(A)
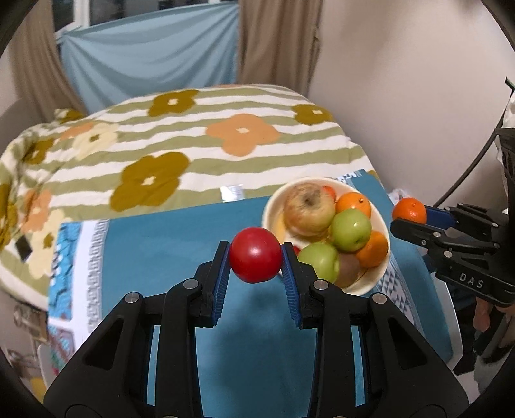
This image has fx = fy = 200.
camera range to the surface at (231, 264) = 4.1 inches.
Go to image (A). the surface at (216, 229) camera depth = 11.1 inches.
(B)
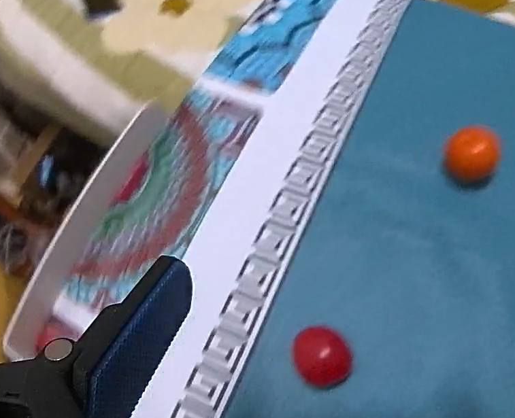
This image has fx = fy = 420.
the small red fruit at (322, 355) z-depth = 8.0 inches.
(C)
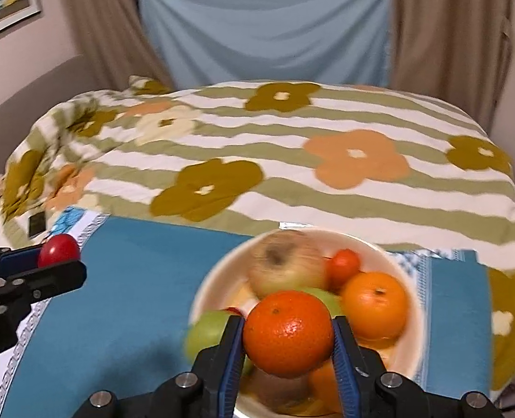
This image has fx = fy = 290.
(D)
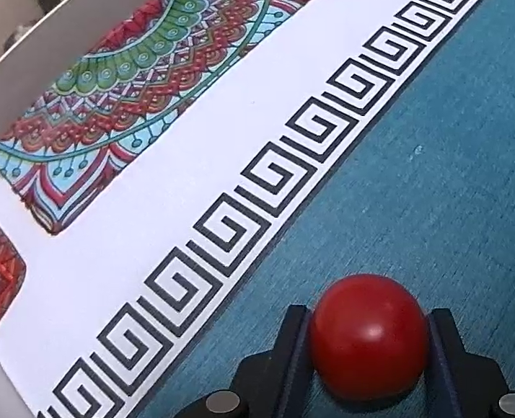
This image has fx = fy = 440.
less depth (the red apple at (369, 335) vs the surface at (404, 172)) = The red apple at (369, 335).
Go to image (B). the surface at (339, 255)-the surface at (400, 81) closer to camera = The surface at (339, 255).
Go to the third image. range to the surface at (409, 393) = 2.3 inches.
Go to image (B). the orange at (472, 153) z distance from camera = 9.2 inches.
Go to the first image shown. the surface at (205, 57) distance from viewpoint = 43.3 inches.
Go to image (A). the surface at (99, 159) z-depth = 24.0 inches.
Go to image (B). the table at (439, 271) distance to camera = 9.2 inches.
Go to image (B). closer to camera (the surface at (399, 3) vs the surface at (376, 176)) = The surface at (376, 176).
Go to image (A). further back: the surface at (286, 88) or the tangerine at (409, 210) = The surface at (286, 88).
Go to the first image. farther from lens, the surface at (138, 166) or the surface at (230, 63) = The surface at (230, 63).
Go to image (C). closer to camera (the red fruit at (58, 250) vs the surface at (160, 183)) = The red fruit at (58, 250).
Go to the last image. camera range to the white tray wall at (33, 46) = 6.4 inches.
